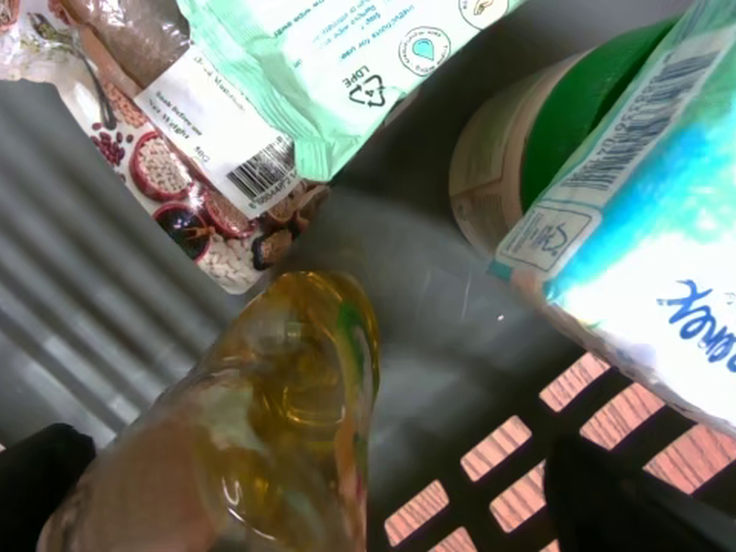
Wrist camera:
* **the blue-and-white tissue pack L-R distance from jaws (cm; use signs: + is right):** 5
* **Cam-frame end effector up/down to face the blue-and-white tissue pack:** up
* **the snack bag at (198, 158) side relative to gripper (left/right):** left
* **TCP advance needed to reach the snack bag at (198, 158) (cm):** 7
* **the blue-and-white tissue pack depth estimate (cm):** 7
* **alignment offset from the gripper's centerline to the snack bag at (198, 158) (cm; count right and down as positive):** -3, -4
